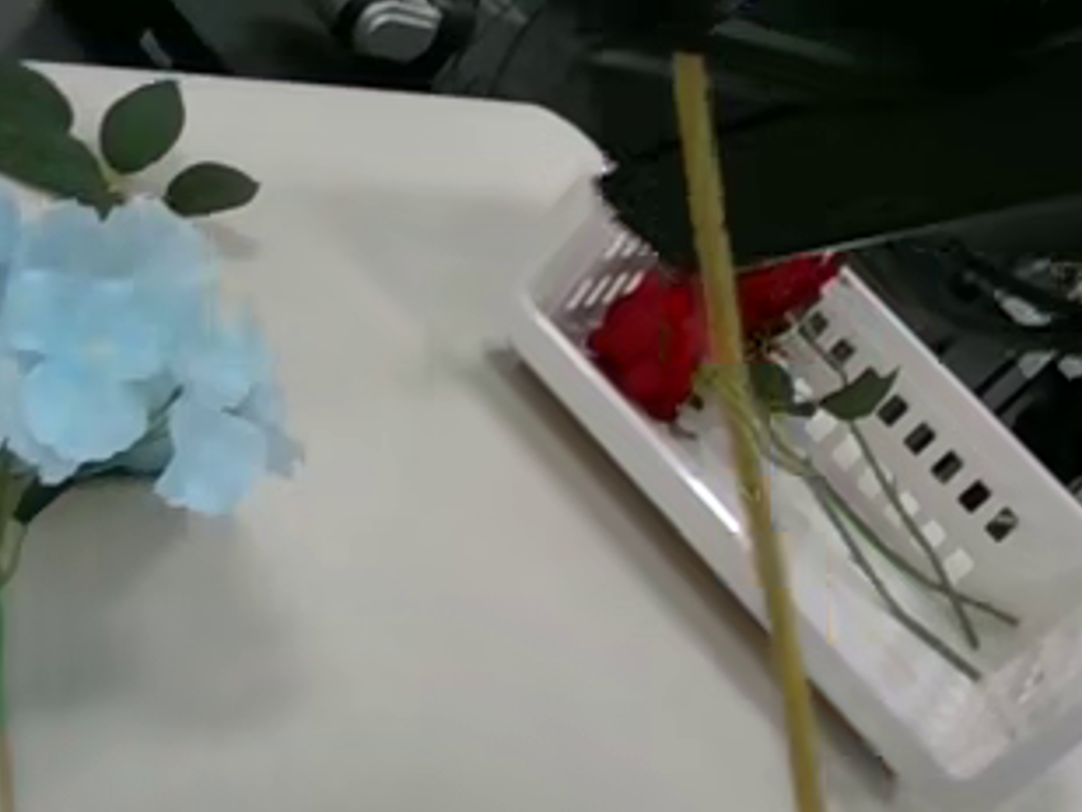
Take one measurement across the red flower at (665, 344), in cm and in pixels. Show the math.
True size ≈ 6.0 cm
Endpoints: (609, 307), (700, 368)
Apparent size = √((700 - 609)² + (368 - 307)²) = 110 px
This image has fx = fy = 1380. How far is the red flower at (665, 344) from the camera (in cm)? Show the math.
Depth = focal length · true size / apparent size = 1380 · 6.0 / 110 = 75.3 cm
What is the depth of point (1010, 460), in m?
0.872
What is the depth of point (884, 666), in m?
0.753
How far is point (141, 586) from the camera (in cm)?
44.3
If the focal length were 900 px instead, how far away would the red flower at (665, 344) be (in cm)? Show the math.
Depth = focal length · true size / apparent size = 900 · 6.0 / 110 = 49.1 cm
